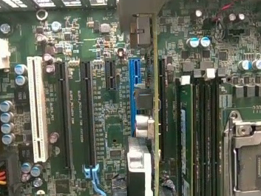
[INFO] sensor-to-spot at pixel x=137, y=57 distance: 0.25 m.
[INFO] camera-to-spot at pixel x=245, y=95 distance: 0.25 m.
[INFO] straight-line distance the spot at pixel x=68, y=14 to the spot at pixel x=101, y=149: 0.12 m.
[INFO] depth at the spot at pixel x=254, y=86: 0.25 m.
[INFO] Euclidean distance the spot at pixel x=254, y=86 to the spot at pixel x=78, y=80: 0.15 m.
